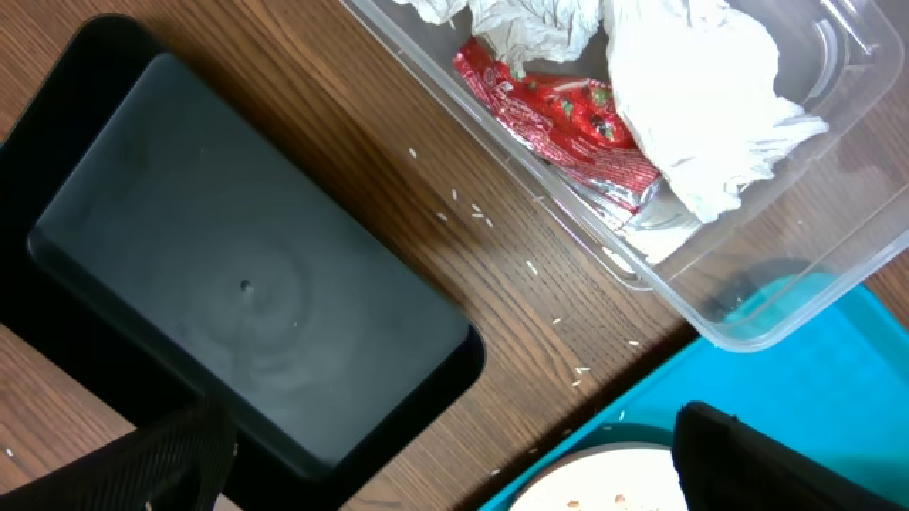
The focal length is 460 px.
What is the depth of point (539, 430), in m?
0.309
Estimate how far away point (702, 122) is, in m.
0.227
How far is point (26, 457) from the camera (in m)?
0.330
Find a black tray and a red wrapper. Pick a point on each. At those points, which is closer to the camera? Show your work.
Black tray: pixel (147, 385), depth ≈ 29.9 cm
Red wrapper: pixel (554, 111), depth ≈ 23.5 cm
Comparison: 23.5 < 29.9
Answer: red wrapper
